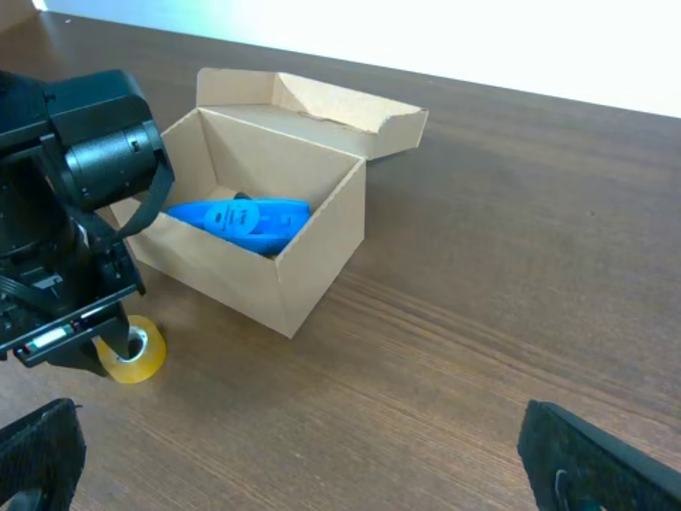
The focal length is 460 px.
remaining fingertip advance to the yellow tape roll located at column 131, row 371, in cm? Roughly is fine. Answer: 23 centimetres forward.
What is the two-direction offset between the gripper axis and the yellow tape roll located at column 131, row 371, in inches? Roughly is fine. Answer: The gripper should go 6 inches left and 7 inches down.
